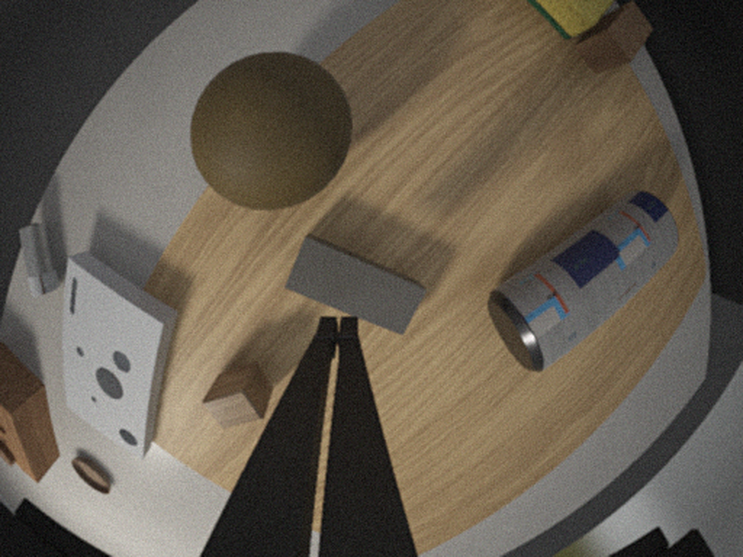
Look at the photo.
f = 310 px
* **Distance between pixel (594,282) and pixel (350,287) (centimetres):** 12.4
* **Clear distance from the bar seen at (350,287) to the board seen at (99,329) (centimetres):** 7.6
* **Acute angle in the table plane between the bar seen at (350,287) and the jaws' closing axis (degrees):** 25
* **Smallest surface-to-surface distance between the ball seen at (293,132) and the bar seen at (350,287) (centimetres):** 1.8
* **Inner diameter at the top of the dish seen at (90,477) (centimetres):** 5.6
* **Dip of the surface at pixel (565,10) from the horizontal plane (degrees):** 89
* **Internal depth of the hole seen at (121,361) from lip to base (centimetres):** 0.6
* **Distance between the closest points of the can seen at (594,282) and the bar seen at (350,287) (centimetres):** 3.6
